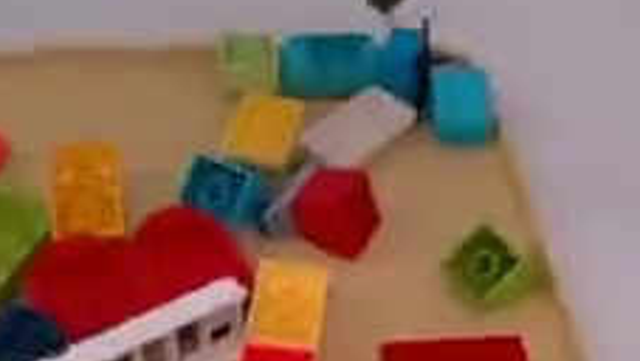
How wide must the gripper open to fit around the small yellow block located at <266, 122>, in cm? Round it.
roughly 4 centimetres
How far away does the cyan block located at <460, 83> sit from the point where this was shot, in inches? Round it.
roughly 24 inches
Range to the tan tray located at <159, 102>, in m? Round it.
roughly 0.61 metres
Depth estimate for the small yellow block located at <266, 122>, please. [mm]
roughly 579 millimetres
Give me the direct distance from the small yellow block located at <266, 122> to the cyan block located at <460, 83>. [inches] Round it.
roughly 4 inches
